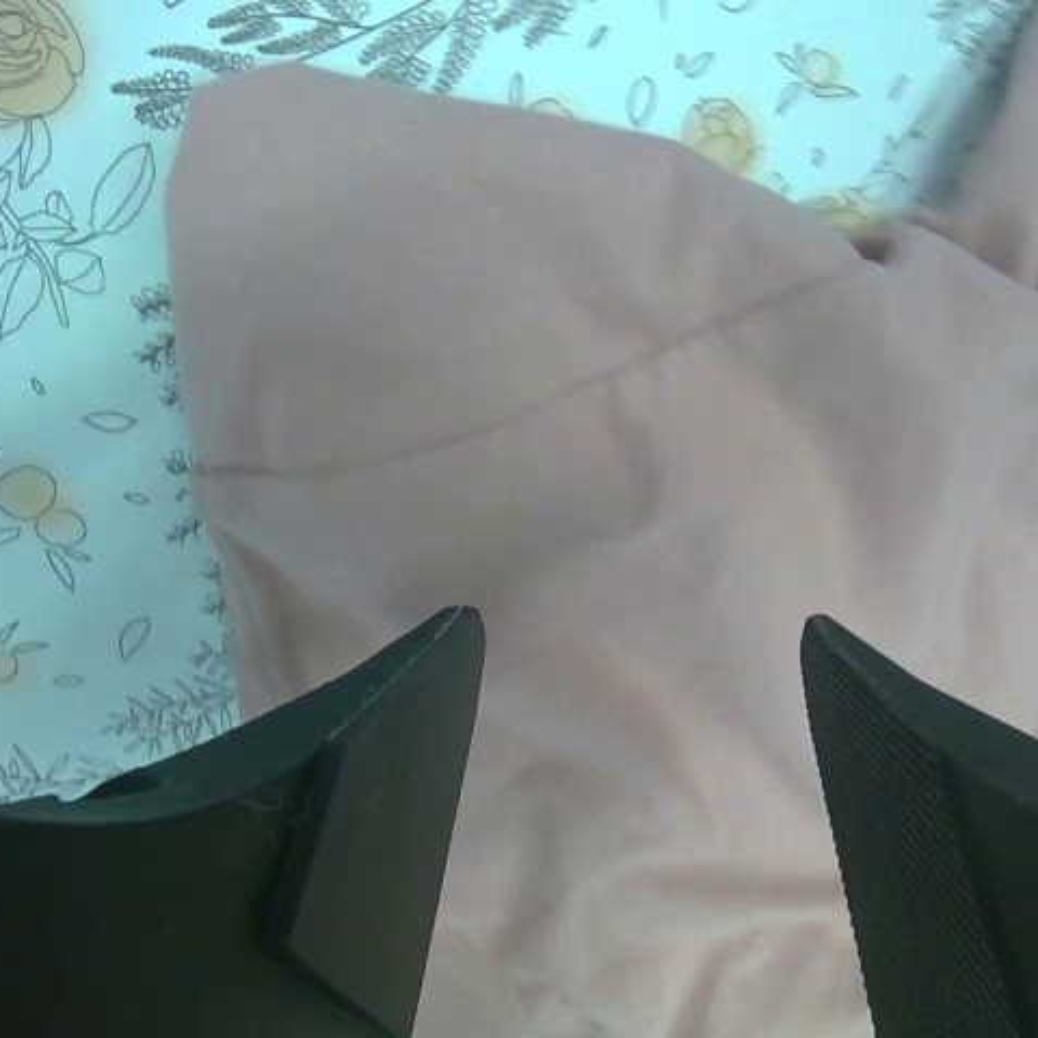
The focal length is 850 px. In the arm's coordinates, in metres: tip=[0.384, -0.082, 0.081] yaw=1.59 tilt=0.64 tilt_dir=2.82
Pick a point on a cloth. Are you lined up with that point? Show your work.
Cloth: pixel (561, 379)
Spot straight below the gripper: (579, 535)
Offset right in the image ≈ -0.003 m
Offset up in the image ≈ 0.038 m
Image right, in the arm's axes = (cos(yaw), sin(yaw)) = (cos(1.59), sin(1.59)) = (-0.019, 1.000)
Image up, in the arm's axes = (-sin(yaw), cos(yaw)) = (-1.000, -0.019)
Move = offset right × image right + offset up × image up = -0.003 × (-0.019, 1.000) + 0.038 × (-1.000, -0.019) = (-0.038, -0.004) m
Target = tip + move = (0.384, -0.082) + (-0.038, -0.004) = (0.346, -0.086) m
Distance to move = √((-0.038)² + (-0.004)²) = 0.038 m
Lined up (within 0.02 m)? 0.038 ≥ 0.02, so no
